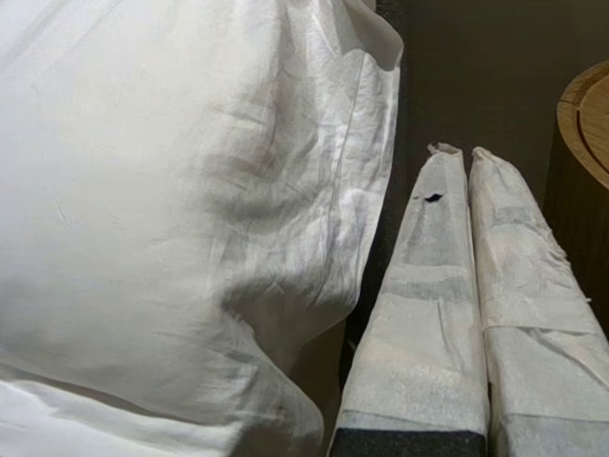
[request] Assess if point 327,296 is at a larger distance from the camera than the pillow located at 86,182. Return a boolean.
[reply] true
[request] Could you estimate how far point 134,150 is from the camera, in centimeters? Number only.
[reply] 33.0
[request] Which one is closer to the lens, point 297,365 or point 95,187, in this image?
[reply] point 95,187
